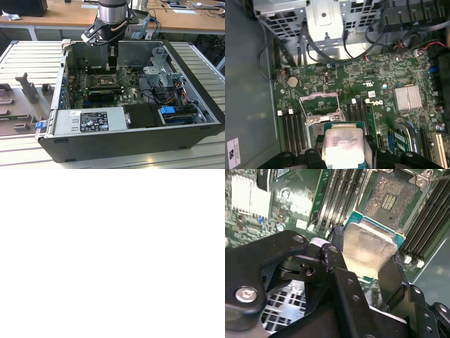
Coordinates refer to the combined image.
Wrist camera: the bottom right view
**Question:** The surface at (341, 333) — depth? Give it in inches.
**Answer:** I'd estimate 2.6 inches.

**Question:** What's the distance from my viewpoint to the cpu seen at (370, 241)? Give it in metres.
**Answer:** I'd say 0.139 metres.

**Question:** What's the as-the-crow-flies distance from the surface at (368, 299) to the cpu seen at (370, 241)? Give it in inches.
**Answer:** approx 9.1 inches

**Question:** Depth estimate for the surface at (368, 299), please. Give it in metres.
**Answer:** I'd say 0.348 metres.

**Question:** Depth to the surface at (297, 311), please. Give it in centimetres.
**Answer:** 31.3 centimetres from the camera.

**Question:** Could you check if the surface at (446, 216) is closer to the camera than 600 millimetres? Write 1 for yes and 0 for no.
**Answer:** 1

